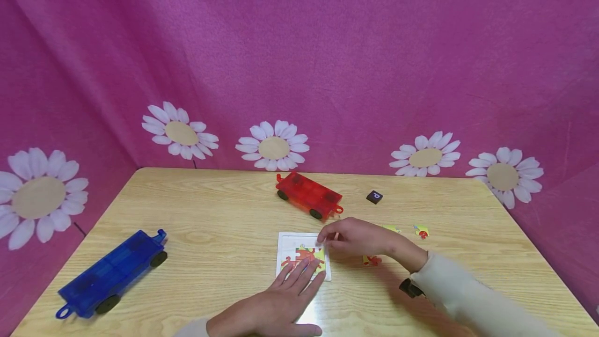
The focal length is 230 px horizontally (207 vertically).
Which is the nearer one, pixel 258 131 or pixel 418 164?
pixel 258 131

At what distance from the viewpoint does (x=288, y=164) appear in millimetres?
653

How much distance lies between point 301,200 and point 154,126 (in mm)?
402

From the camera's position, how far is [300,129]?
0.559 meters

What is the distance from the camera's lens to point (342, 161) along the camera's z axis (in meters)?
0.644

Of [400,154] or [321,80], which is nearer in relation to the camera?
[321,80]

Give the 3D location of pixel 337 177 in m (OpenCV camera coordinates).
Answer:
(0.118, 0.027, 0.664)

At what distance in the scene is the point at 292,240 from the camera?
514mm

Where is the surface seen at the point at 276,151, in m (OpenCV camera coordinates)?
(-0.049, -0.051, 0.610)

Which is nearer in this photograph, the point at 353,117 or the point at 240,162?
the point at 353,117

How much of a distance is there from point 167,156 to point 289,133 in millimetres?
342

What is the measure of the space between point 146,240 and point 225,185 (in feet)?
0.745

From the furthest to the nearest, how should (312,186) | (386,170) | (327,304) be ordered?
(386,170), (312,186), (327,304)

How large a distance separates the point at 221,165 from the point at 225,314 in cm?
41.4

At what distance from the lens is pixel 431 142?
0.574m

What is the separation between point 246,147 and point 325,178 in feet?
0.771

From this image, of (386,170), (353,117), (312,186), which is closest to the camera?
(353,117)

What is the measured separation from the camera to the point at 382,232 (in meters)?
0.402

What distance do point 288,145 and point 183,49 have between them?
1.012 ft

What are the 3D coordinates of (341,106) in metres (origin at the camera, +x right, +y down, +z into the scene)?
(0.099, -0.151, 0.511)

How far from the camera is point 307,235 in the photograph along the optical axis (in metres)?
0.523

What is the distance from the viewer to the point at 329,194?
57.1cm

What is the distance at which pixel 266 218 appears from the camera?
0.555m
